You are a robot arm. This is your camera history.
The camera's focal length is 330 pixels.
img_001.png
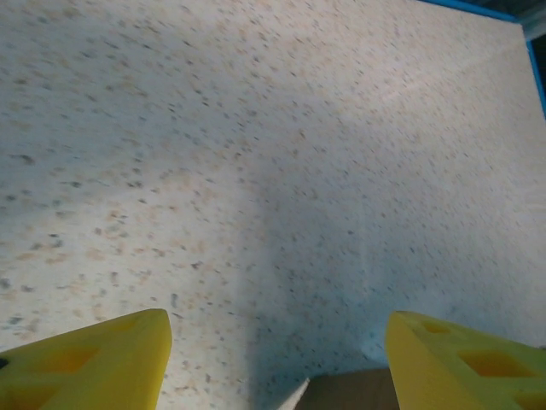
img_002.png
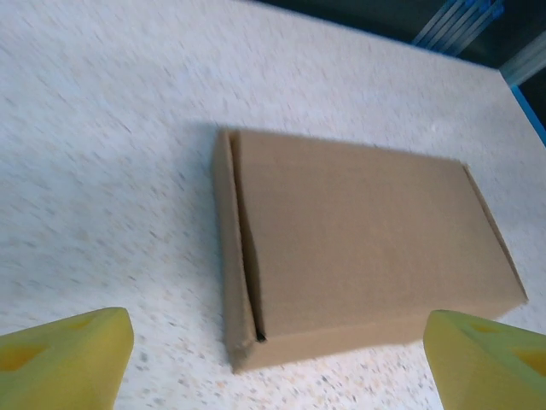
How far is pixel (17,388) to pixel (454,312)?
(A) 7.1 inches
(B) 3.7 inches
(B)

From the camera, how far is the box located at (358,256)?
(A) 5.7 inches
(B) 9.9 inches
(B)

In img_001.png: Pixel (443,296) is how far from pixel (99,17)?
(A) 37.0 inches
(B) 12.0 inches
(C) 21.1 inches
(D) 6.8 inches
(B)

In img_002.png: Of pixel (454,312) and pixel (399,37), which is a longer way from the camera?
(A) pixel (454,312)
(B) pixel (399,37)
(B)

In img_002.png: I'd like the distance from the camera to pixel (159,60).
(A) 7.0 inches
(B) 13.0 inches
(B)

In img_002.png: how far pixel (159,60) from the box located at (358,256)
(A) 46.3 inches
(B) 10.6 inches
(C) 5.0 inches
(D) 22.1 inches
(B)

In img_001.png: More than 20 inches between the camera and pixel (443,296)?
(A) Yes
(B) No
(B)

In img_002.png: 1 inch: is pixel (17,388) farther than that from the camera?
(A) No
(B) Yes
(B)

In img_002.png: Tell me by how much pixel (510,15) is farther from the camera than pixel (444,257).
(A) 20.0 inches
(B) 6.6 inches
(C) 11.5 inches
(C)

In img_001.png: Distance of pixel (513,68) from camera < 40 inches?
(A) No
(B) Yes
(B)

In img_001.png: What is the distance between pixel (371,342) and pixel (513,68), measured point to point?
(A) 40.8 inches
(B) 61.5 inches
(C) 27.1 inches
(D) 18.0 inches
(D)

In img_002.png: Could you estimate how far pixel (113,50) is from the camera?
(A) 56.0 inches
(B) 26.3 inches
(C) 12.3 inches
(C)

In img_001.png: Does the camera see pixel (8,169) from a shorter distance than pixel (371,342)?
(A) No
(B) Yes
(B)

